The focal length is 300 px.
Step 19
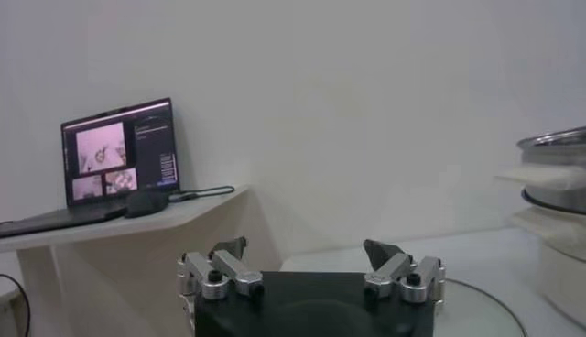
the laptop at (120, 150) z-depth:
0.81 m
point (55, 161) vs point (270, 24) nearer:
point (270, 24)
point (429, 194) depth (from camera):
0.71 m
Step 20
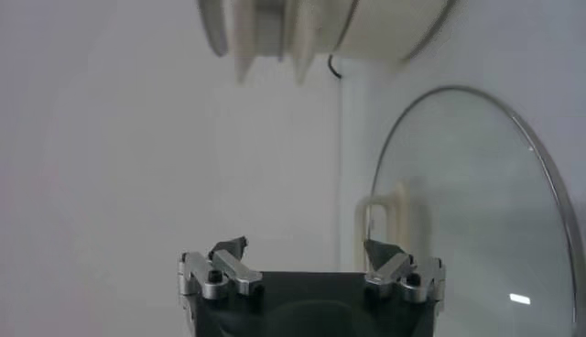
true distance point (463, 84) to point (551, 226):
0.13 m
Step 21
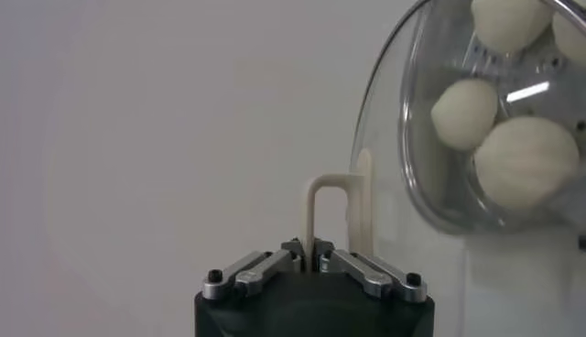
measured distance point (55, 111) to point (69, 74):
0.08 m
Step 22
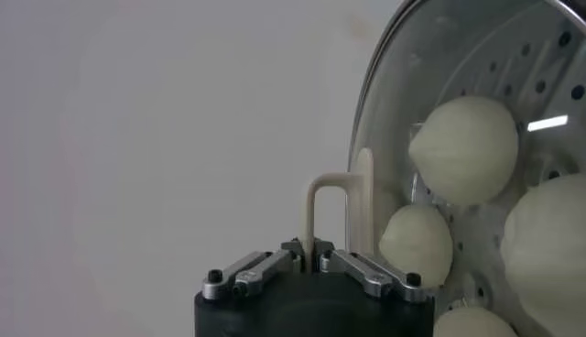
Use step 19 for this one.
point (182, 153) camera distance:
0.83 m
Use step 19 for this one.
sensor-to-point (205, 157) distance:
0.81 m
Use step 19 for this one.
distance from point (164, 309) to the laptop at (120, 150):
0.48 m
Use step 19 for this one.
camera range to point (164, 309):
0.89 m
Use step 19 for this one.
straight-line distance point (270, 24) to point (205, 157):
0.38 m
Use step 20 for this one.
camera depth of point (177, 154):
0.59 m
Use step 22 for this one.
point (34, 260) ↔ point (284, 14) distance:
0.59 m
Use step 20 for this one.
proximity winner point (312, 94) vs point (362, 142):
point (362, 142)
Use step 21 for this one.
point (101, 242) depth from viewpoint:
0.55 m
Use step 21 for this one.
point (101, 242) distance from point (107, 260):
0.03 m
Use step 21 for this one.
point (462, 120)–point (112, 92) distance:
0.59 m
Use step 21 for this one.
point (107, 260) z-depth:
0.55 m
